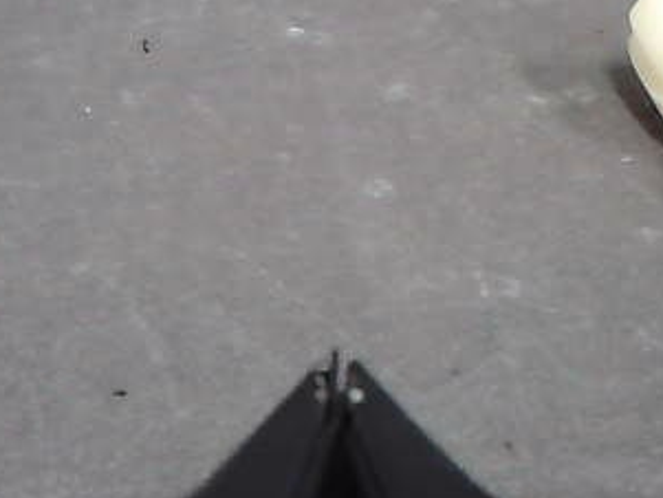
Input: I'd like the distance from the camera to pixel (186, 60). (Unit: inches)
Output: 19.0
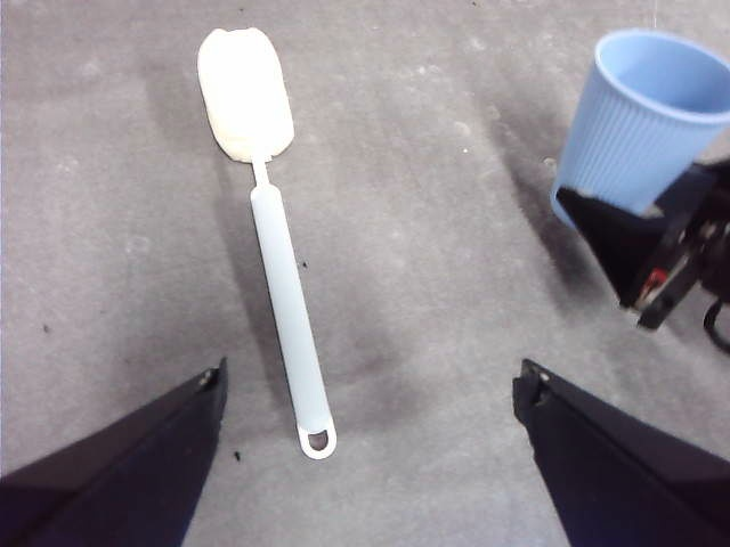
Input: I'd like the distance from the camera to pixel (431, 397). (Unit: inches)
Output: 12.2
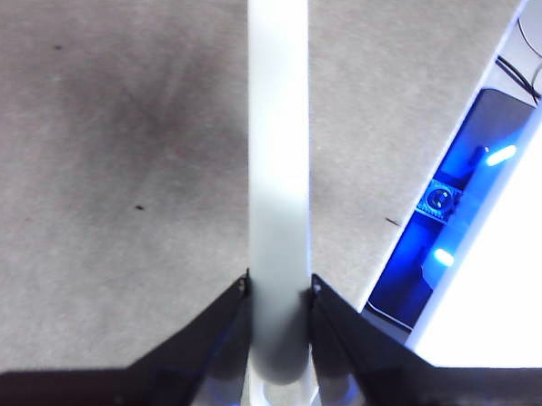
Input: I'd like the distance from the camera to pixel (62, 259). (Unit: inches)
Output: 10.9
